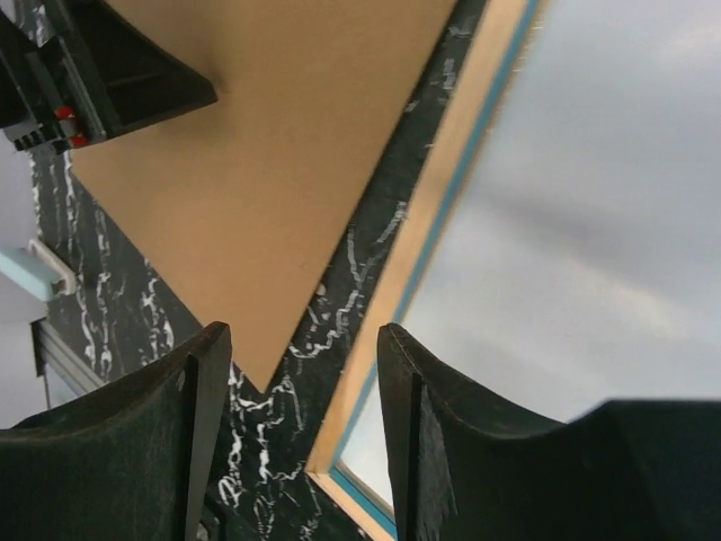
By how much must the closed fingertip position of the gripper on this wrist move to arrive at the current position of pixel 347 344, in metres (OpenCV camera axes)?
(0.010, 0.026, 0.152)

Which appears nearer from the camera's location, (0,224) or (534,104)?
(534,104)

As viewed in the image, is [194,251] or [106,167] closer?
[194,251]

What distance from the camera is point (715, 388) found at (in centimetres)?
19.2

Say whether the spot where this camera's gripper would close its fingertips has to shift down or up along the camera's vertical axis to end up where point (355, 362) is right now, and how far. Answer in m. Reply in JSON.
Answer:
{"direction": "down", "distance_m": 0.032}

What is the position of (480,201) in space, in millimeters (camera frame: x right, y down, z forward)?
(53, -31, 224)

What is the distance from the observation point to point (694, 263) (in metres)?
0.186

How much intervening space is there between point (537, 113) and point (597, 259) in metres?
0.064

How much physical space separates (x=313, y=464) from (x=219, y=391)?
8.24 inches

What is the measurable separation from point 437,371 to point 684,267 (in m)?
0.136

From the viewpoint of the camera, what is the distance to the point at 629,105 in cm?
18.5

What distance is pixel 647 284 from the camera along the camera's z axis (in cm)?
19.7

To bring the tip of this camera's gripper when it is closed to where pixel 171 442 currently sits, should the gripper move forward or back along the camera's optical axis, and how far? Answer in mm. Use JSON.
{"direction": "back", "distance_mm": 61}

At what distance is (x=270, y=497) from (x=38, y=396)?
495 millimetres

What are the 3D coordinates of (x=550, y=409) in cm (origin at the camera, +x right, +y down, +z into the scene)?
(8.8, 6.5, 23.2)

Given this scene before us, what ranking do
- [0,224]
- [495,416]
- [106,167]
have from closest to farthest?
[495,416]
[106,167]
[0,224]

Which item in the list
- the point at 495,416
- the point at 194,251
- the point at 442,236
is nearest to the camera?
the point at 495,416

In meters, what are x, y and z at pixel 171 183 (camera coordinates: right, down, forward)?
(-0.145, -0.067, 0.365)

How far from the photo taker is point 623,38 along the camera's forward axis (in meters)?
0.180

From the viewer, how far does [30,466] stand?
4.5 centimetres

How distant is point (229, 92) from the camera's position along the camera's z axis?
30.5 centimetres

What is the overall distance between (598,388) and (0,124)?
316mm

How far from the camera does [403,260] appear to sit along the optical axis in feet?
0.788

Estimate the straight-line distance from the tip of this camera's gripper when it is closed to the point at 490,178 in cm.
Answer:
11.9

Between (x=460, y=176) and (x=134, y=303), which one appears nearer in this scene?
(x=460, y=176)

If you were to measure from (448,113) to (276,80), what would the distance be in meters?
0.120

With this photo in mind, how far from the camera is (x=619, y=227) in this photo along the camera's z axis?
19.7cm
